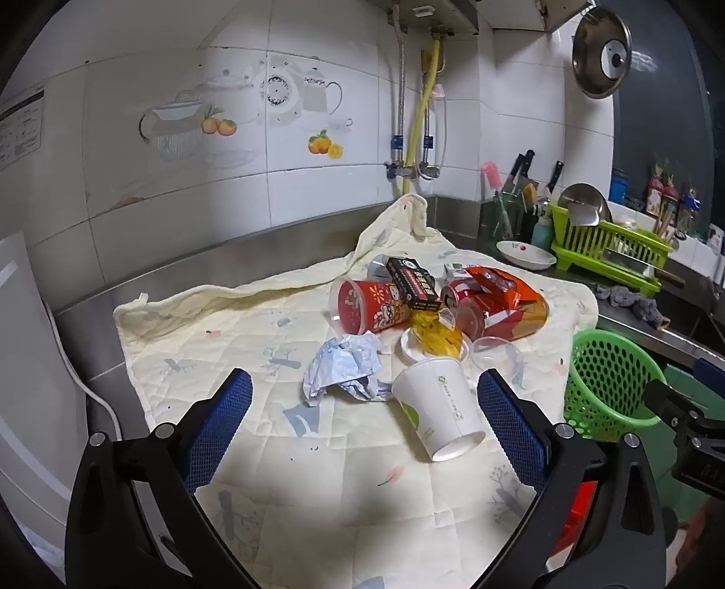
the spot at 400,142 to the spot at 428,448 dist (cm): 70.2
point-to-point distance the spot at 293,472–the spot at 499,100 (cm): 123.5
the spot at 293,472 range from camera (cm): 20.5
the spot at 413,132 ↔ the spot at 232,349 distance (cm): 70.9
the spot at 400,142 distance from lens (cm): 66.5
